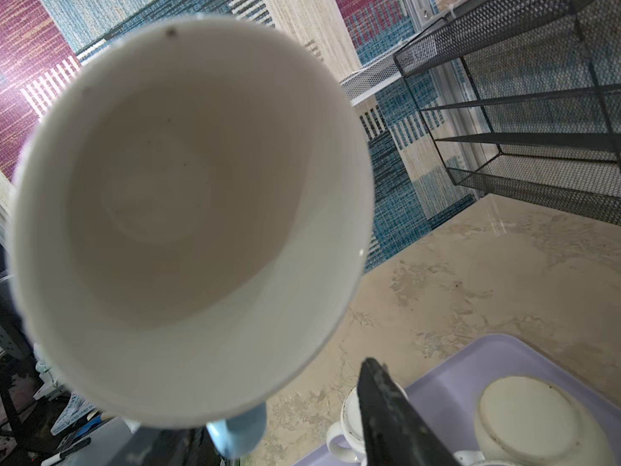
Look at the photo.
Operator: Reading the photo right to left like a line of Arabic text, do you come to the tray at [444, 394] before or after the photo's centre?
Robot: before
Operator: Of left or right, which half of the picture contains the part of the tray at [444, 394]?
Robot: right
